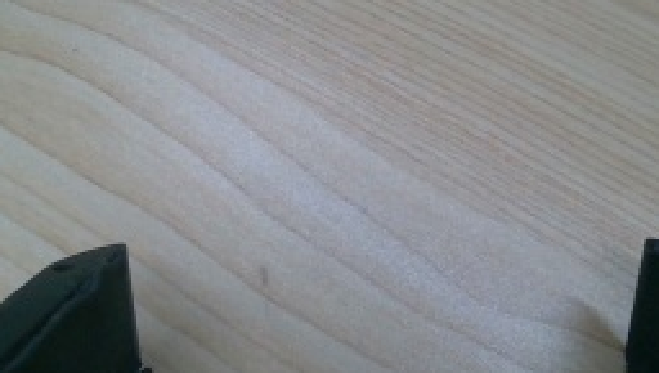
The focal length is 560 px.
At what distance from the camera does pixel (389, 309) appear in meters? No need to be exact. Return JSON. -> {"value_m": 0.10}
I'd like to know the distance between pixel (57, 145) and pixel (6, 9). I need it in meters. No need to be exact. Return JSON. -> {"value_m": 0.05}
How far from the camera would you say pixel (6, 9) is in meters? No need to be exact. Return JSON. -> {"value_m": 0.14}
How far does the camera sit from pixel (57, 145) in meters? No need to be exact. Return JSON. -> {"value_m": 0.12}
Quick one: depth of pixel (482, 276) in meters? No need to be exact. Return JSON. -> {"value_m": 0.11}
